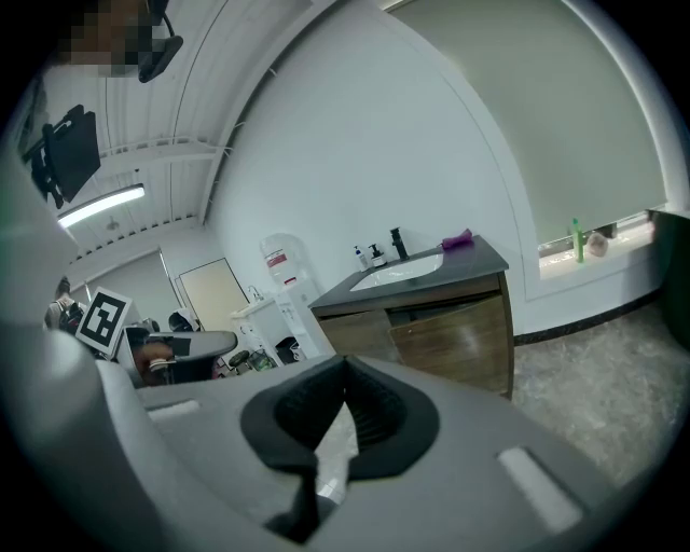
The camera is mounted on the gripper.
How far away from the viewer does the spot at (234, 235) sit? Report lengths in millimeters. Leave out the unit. 2048
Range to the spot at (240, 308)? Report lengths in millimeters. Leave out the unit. 2710
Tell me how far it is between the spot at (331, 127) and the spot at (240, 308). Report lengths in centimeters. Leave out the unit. 309.3
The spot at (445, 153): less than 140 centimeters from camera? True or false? true
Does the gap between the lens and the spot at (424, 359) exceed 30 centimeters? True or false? true
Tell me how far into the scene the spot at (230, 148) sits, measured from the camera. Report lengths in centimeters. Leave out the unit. 144.4
